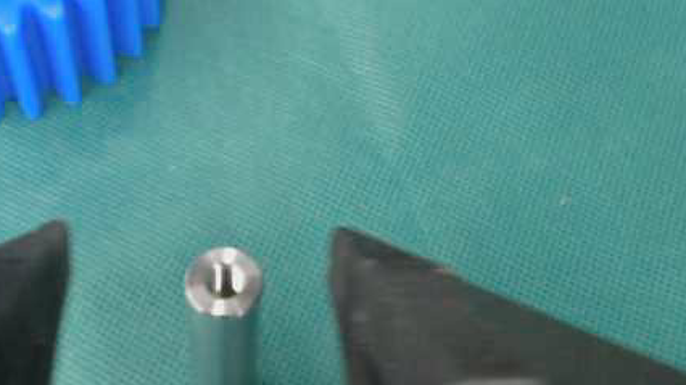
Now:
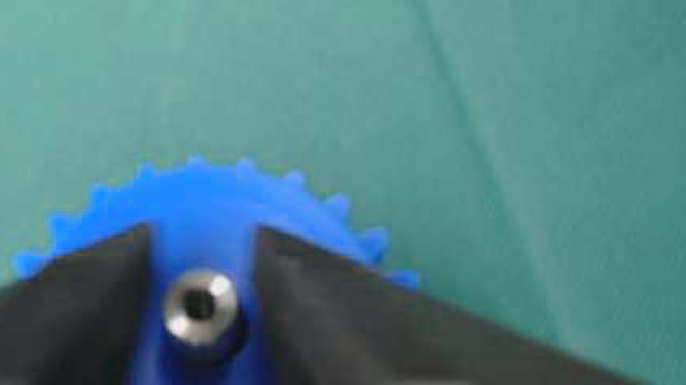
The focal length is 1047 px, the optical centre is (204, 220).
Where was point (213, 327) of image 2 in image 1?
moved
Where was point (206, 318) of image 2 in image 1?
moved
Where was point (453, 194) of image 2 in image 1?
out of view
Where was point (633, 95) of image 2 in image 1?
out of view
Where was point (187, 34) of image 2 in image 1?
out of view
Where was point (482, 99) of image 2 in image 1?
out of view
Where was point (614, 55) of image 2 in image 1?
out of view
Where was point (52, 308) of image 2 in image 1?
on the gripper
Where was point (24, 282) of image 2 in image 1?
on the gripper
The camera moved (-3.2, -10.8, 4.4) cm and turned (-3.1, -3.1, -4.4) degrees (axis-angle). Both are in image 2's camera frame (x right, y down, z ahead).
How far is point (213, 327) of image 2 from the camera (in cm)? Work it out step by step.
Match in image 1: it moved, so can't triangulate
Estimated depth ≈ 15.0 cm
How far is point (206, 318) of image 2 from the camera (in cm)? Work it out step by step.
Match in image 1: it moved, so can't triangulate
Estimated depth ≈ 15.5 cm
